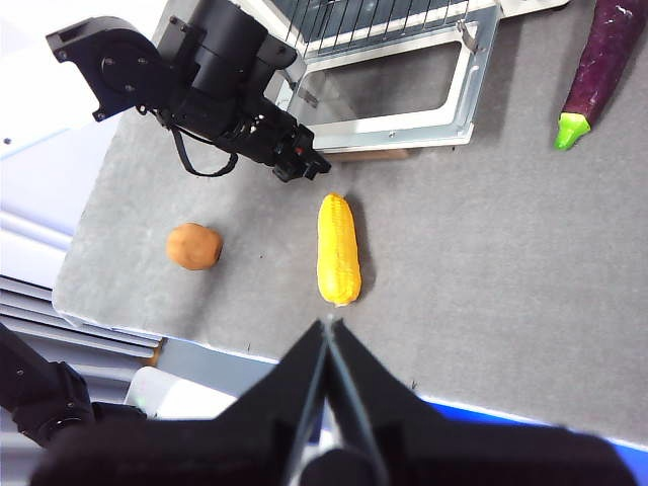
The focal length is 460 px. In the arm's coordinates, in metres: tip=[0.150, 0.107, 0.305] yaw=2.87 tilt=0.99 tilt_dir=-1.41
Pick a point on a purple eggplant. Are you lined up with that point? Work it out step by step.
Purple eggplant: pixel (620, 19)
Going straight down, the gripper lands at: (534, 429)
Gap right in the image ≈ 0.142 m
Gap up in the image ≈ 0.317 m
Image right, in the arm's axes = (cos(yaw), sin(yaw)) = (cos(2.87), sin(2.87)) = (-0.963, 0.268)
Image up, in the arm's axes = (-sin(yaw), cos(yaw)) = (-0.268, -0.963)
Move = gap right × image right + gap up × image up = 0.142 × (-0.963, 0.268) + 0.317 × (-0.268, -0.963) = (-0.222, -0.267) m
New position = tip + move = (0.150, 0.107) + (-0.222, -0.267) = (-0.072, -0.160) m
Length of the move = √((-0.222)² + (-0.267)²) = 0.347 m
Lined up (within 0.02 m)? 0.347 ≥ 0.02, so no
